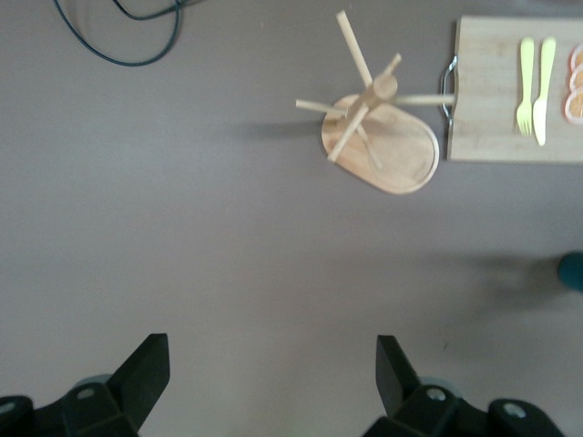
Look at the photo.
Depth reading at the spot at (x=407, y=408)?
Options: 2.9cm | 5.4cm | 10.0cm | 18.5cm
10.0cm
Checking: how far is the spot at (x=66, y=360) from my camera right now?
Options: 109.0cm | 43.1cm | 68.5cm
68.5cm
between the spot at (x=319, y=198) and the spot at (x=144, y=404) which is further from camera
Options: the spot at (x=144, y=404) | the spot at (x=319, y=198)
the spot at (x=319, y=198)
